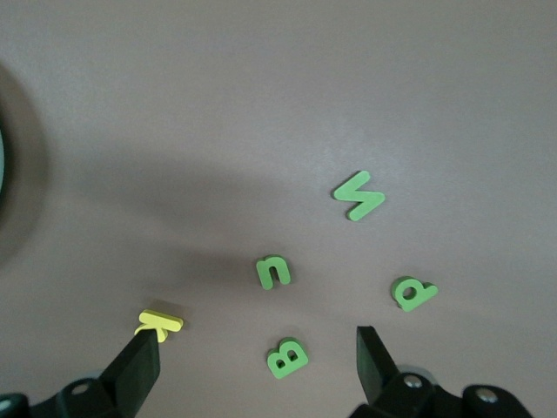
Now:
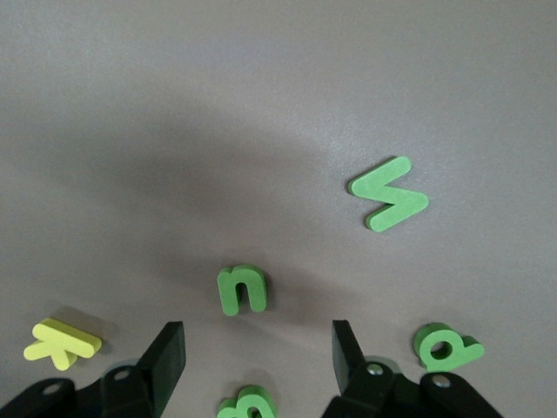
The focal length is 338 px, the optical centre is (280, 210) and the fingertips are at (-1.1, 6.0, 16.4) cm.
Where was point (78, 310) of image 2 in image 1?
[164, 301]
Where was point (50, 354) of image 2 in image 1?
[154, 332]
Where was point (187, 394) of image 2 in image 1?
[244, 350]
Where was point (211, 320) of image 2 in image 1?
[255, 293]
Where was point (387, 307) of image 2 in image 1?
[370, 270]
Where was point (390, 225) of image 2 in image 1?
[363, 216]
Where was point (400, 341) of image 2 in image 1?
[382, 292]
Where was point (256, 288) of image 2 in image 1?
[282, 269]
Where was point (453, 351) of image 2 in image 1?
[417, 292]
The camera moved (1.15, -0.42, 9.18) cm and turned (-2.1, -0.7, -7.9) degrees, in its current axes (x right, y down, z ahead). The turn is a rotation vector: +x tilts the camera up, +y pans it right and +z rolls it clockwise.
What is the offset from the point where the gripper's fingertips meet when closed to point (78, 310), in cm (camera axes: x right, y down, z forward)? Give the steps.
Match in image 1: (164, 301)
Lens distortion: small
Without the rotation = (164, 301) rotated by (2.1, 0.7, 7.9) degrees = (159, 271)
Parallax in x = 159 - 78 = 81 px
Pixels from centre = 159 - 280 = -121 px
Depth = (focal length * move right - pixels from centre * move ahead) / parallax = (338 * 1.15 - (-121) * 9.18) / 81 = (388.7 - (-1110.78)) / 81 = 1499.48 / 81 = 18.5 cm
Right of the camera = (x - centre x) * depth / focal length = (78 - 280) * 18.5 / 338 = -11.1 cm
Down from the camera = (y - centre y) * depth / focal length = (310 - 210) * 18.5 / 338 = 5.5 cm
Offset = (right, down, depth) - fingertips = (-11.1, 5.5, 18.5) - (-1.1, 6.0, 16.4) = (-10.0, -0.5, 2.1) cm
Would the fingertips close on that exact spot? no
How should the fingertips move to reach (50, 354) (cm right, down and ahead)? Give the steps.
Match in image 1: (154, 332)
Lens distortion: small
Without the rotation = (154, 332) rotated by (2.1, 0.7, 7.9) degrees = (146, 300)
Parallax in x = 146 - 50 = 96 px
Pixels from centre = 146 - 280 = -134 px
Depth = (focal length * move right - pixels from centre * move ahead) / parallax = (338 * 1.15 - (-134) * 9.18) / 96 = (388.7 - (-1230.12)) / 96 = 1618.82 / 96 = 16.9 cm
Right of the camera = (x - centre x) * depth / focal length = (50 - 280) * 16.9 / 338 = -11.5 cm
Down from the camera = (y - centre y) * depth / focal length = (354 - 210) * 16.9 / 338 = 7.2 cm
Offset = (right, down, depth) - fingertips = (-11.5, 7.2, 16.9) - (-1.1, 6.0, 16.4) = (-10.4, 1.2, 0.5) cm
Would the fingertips close on that exact spot? no
